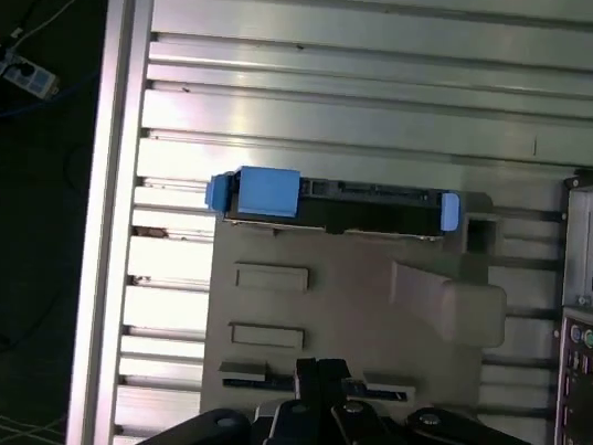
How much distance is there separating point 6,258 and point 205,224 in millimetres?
1064

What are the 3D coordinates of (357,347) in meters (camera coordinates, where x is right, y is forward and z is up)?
(0.047, 0.343, -0.097)

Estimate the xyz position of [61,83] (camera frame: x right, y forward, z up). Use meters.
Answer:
(-0.636, 1.157, 0.376)

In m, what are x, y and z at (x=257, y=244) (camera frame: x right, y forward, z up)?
(-0.030, 0.341, -0.017)

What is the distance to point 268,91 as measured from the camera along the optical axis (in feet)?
1.164

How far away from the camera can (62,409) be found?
115.9cm

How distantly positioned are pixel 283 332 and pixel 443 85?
23.6 centimetres

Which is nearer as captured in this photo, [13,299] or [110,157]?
[110,157]

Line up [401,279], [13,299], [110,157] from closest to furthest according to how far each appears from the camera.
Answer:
[401,279]
[110,157]
[13,299]

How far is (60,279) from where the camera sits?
115.2 centimetres

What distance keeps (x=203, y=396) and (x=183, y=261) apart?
0.349 ft

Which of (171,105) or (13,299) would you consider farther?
(13,299)

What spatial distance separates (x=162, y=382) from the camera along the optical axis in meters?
0.350

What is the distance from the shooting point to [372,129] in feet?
1.159

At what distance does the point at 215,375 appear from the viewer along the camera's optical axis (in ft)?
1.109

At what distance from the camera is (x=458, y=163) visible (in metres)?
0.355

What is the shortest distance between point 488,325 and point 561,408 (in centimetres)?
19.9

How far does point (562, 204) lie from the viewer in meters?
0.354

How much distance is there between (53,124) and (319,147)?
1064 millimetres

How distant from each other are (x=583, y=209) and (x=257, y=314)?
0.267 m

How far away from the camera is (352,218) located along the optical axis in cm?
19.6

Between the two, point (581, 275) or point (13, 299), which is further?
point (13, 299)

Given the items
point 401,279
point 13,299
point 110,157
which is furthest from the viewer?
point 13,299
